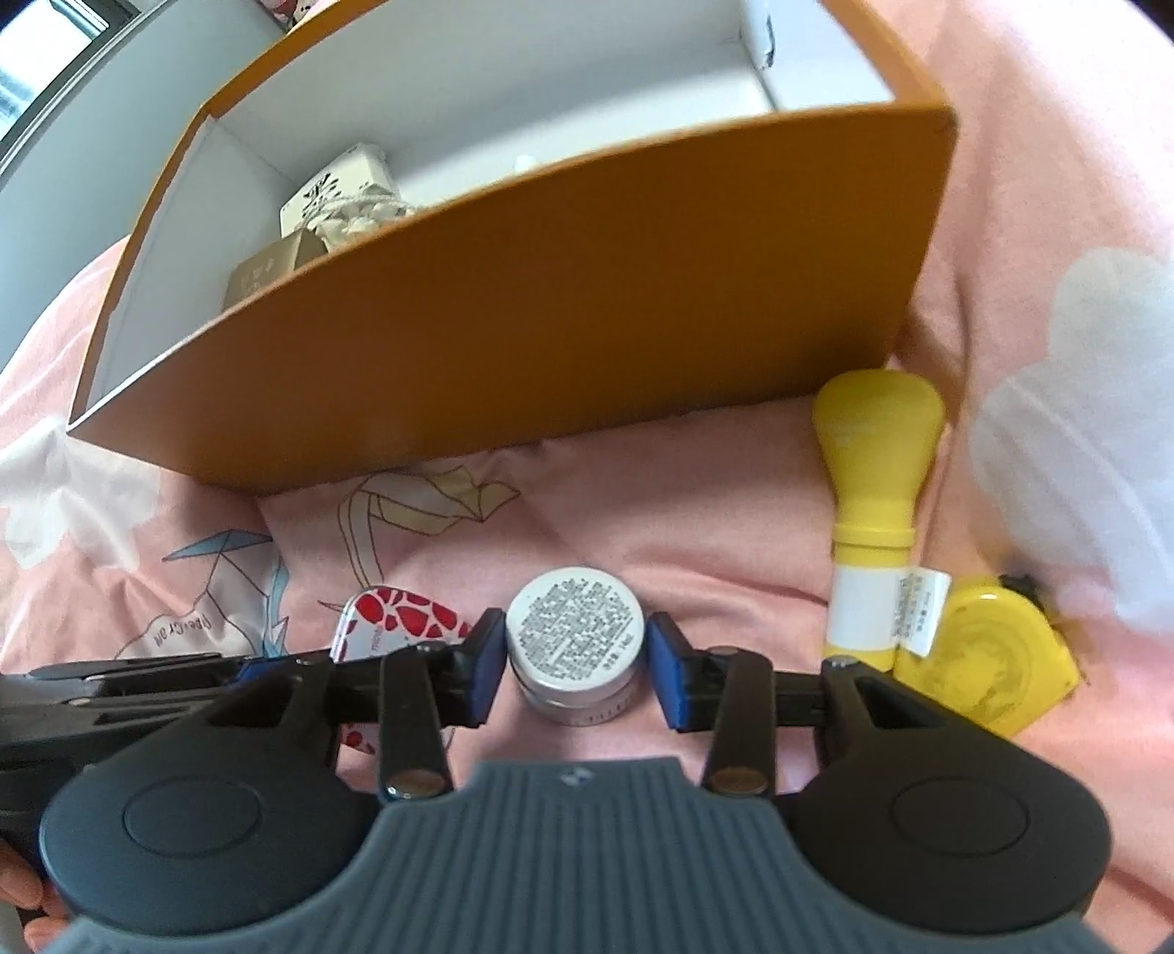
If I push the yellow tape measure from its right side, will it move away from the centre or toward the centre of the photo?
Toward the centre.
Should the camera pan right to bring the yellow bulb-capped bottle located at (872, 470) to the centre of the shot?
Yes.
